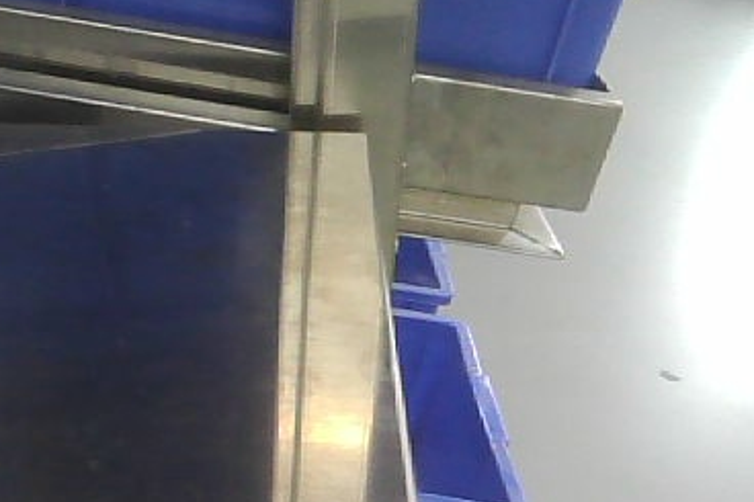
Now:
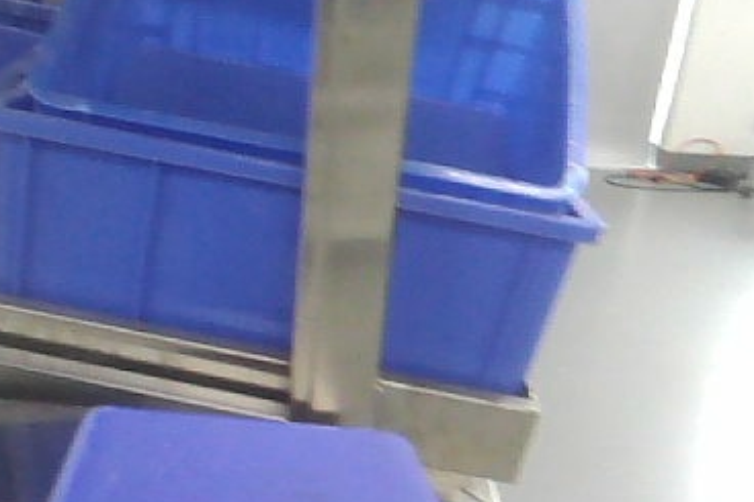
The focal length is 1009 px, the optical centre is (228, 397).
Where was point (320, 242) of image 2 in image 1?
out of view
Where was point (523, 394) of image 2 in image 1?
[597, 87]
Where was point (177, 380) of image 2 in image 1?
[129, 87]
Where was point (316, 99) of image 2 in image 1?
out of view
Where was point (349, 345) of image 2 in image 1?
[374, 9]
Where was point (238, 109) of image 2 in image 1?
out of view
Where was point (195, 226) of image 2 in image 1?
out of view
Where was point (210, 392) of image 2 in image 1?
[176, 102]
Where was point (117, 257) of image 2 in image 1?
out of view
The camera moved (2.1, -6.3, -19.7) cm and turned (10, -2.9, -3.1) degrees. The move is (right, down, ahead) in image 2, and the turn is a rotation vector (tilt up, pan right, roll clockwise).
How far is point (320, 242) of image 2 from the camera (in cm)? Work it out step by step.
In image 1: out of view, so can't triangulate
Depth by eye ≈ 70.4 cm
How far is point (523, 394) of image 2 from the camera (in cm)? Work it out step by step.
In image 1: (597, 87)
Lens distortion: small
With the camera's turn undone = (597, 87) rotated by (-10, 2.9, 3.1) degrees = (653, 289)
Parallax in x = 653 - 523 = 130 px
Pixels from centre = 653 - 228 = 425 px
Depth = (focal length * move right - pixels from centre * move ahead) / parallax = (1009 * 2.1 - 425 * (-19.7)) / 130 = (2118.9 - (-8372.5)) / 130 = 10491.4 / 130 = 80.7 cm
